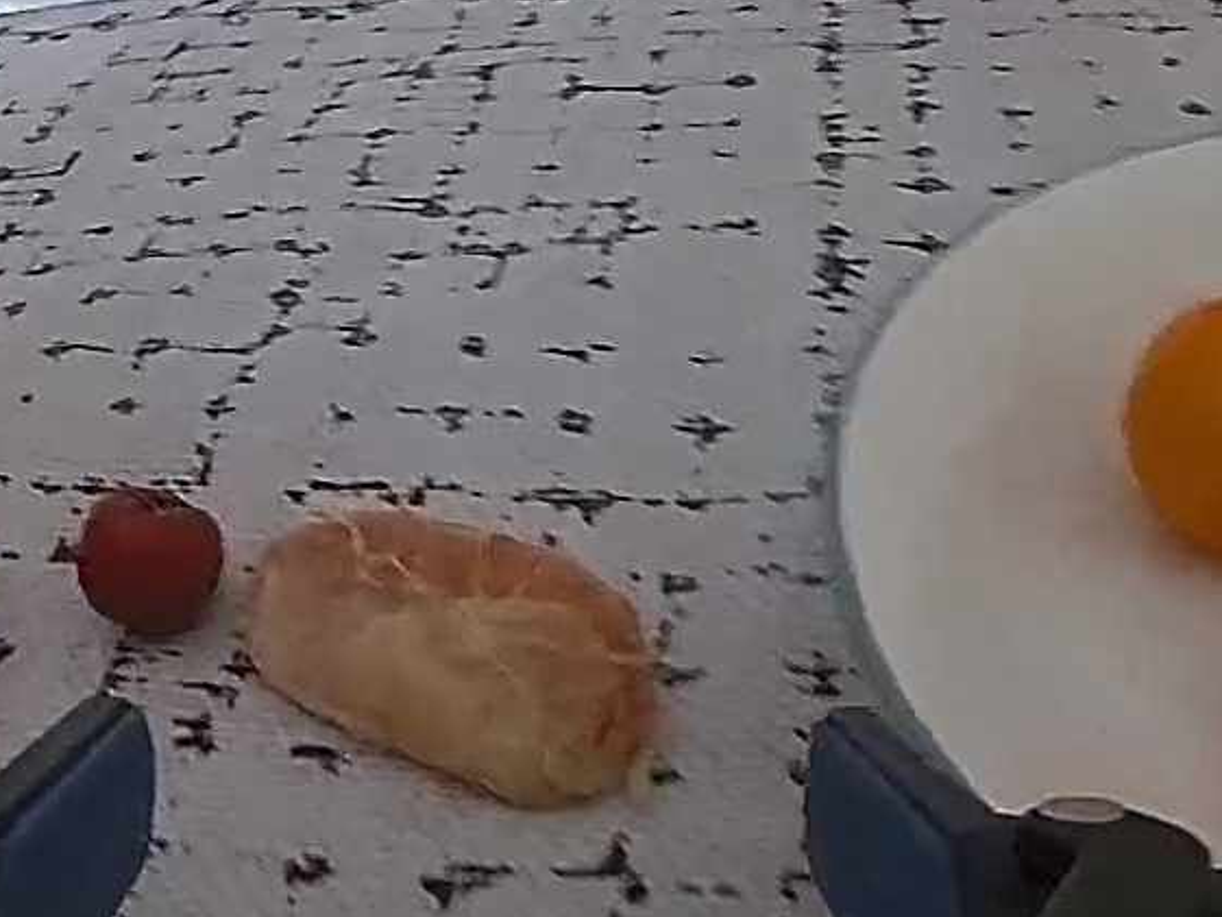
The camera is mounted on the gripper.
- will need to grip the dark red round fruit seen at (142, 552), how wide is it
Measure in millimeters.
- 23 millimeters
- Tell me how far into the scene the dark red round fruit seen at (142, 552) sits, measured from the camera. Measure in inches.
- 10.0 inches
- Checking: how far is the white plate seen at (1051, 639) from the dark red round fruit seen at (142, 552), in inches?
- 5.4 inches
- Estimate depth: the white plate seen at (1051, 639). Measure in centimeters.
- 20.8 centimeters
